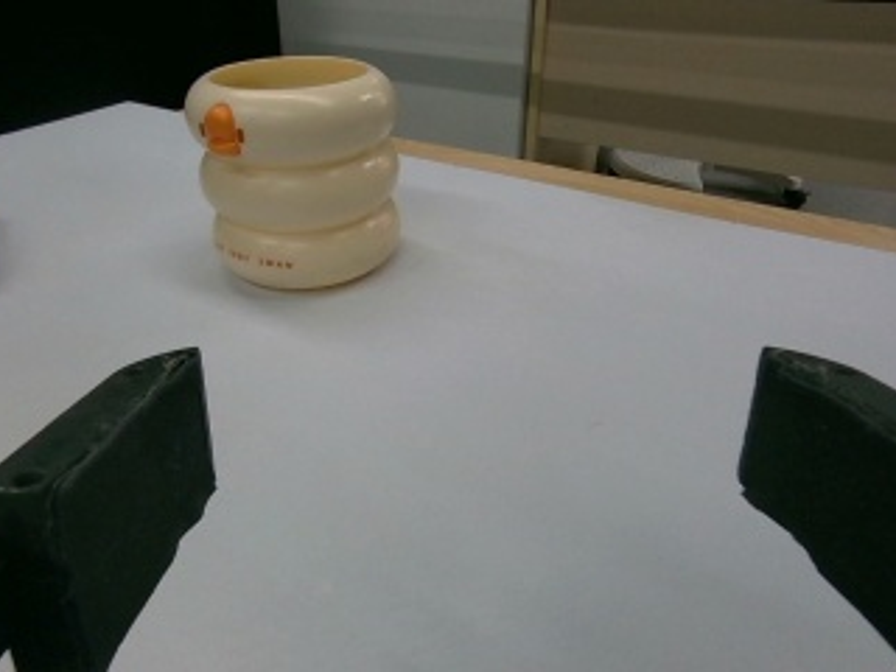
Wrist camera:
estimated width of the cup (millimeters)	96
